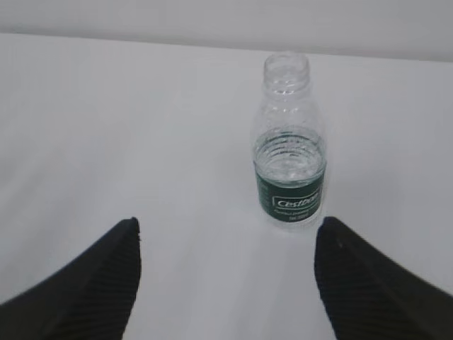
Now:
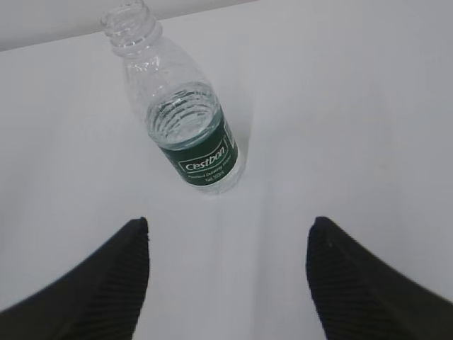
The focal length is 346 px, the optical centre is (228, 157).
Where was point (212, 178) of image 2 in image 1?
[296, 217]
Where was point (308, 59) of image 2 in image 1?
[393, 124]
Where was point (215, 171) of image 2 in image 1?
[301, 213]
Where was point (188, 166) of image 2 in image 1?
[280, 202]
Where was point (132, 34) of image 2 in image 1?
[286, 86]
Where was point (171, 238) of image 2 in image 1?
[240, 263]
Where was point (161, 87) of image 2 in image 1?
[287, 131]
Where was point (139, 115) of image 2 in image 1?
[257, 149]
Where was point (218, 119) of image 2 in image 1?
[321, 168]
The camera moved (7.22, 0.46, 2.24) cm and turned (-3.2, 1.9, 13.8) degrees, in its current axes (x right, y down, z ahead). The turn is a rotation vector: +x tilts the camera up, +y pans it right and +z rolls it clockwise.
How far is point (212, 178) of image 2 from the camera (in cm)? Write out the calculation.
Same point in image 1: (296, 217)
Lens distortion: small
Without the rotation = (296, 217) rotated by (3.2, -1.9, -13.8) degrees = (294, 181)
Disparity in x = 294 − 212 = 82 px
Pixels from centre = 294 − 228 = 66 px
Depth = (focal length × move right − pixels from centre × move ahead) ÷ disparity = (346 × 7.22 − 66 × 2.24) ÷ 82 = (2498.12 − 147.84) ÷ 82 = 2350.28 ÷ 82 = 28.7 cm
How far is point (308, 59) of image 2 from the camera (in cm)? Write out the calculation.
Same point in image 1: (393, 124)
Lens distortion: small
Without the rotation = (393, 124) rotated by (3.2, -1.9, -13.8) degrees = (366, 68)
Disparity in x = 366 − 308 = 58 px
Pixels from centre = 366 − 228 = 138 px
Depth = (focal length × move right − pixels from centre × move ahead) ÷ disparity = (346 × 7.22 − 138 × 2.24) ÷ 58 = (2498.12 − 309.12) ÷ 58 = 2189 ÷ 58 = 37.7 cm
